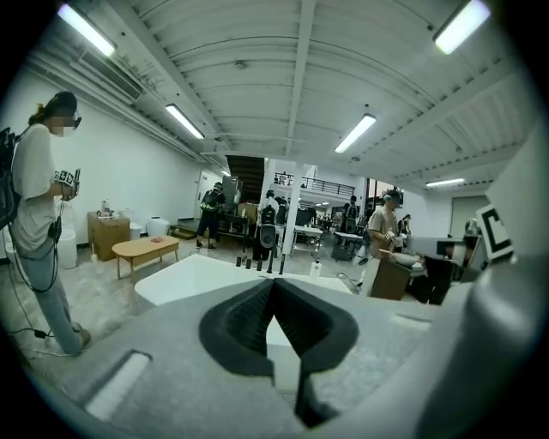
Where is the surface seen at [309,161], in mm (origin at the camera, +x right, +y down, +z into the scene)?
(990, -1493, 3367)

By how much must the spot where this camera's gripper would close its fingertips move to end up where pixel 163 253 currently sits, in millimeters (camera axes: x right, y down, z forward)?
(-1433, 440, 1242)

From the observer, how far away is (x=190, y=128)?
1.96m

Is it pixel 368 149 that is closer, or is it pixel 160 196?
pixel 368 149

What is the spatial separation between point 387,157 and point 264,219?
325.9 cm

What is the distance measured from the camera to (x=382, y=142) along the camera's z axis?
192.5cm

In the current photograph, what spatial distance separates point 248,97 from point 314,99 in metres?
1.01

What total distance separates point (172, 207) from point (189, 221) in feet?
2.87

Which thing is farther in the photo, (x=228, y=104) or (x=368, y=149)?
(x=368, y=149)

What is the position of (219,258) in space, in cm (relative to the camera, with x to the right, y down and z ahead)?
(-109.6, 87.3, 244.5)

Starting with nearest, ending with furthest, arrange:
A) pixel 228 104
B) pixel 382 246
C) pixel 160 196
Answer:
pixel 382 246 < pixel 228 104 < pixel 160 196

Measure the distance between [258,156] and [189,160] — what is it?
2.36 m

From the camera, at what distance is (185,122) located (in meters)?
1.76

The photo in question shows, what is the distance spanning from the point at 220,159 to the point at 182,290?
14.623ft

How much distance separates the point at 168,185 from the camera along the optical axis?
10.006 feet

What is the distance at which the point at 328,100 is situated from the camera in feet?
4.69

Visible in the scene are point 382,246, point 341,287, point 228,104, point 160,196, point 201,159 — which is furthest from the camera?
point 201,159

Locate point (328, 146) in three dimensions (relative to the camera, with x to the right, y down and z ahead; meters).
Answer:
(1.262, -1.603, 2.658)

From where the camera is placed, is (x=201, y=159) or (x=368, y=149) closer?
(x=368, y=149)

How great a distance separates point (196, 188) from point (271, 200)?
3.43 metres

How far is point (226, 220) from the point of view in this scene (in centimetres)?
314.4

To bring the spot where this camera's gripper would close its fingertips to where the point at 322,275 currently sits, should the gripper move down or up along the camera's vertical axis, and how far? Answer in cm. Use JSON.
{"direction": "down", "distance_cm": 114.1}

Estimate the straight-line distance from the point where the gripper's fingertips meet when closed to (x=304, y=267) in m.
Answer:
2.87

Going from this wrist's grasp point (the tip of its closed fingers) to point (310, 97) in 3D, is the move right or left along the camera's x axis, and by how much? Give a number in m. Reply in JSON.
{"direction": "right", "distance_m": 0.535}

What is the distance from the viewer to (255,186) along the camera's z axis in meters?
4.68

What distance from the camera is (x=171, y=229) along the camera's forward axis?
10.567 feet

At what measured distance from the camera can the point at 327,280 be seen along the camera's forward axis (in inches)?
42.19
